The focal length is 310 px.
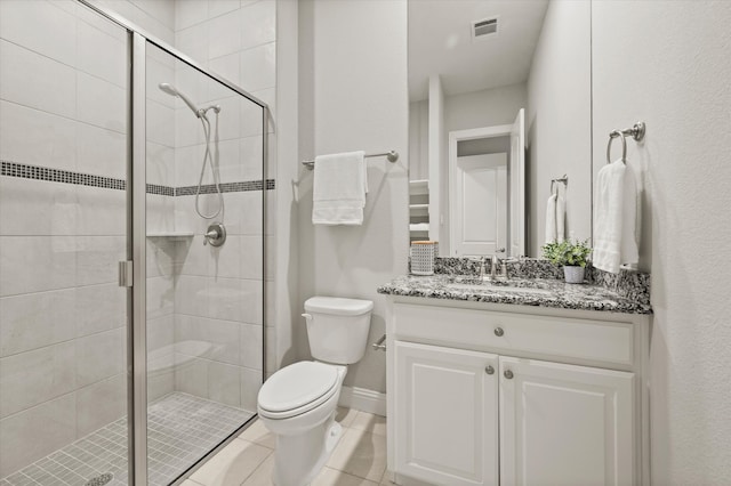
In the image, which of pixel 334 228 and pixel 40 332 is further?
pixel 334 228

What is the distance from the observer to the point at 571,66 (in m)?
1.41

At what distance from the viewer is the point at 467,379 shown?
3.74ft

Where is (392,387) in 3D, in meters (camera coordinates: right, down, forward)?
(0.11, 0.59, 1.27)

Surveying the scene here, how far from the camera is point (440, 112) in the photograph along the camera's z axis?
168 centimetres

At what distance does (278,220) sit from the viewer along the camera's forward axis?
1.85 metres

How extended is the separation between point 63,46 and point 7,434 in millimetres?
1562

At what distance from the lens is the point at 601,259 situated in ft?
3.39

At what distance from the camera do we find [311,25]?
78.6 inches

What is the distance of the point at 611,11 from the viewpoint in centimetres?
113

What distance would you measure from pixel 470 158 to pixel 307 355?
155 centimetres

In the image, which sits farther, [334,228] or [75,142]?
[334,228]

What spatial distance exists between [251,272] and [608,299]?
1657mm

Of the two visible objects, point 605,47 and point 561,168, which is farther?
point 561,168

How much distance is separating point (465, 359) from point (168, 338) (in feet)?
4.22

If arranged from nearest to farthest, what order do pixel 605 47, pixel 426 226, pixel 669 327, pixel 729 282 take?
pixel 729 282
pixel 669 327
pixel 605 47
pixel 426 226

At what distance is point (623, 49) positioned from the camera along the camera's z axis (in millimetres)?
1059

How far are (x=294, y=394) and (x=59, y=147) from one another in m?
1.39

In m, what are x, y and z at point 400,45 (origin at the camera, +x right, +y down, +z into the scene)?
(0.20, -1.12, 1.76)

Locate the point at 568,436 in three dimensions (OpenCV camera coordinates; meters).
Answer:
(0.66, 0.63, 1.01)

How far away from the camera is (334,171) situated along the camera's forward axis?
1.82 m

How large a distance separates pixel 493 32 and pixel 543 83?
1.23 ft

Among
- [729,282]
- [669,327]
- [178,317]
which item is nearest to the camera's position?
[729,282]
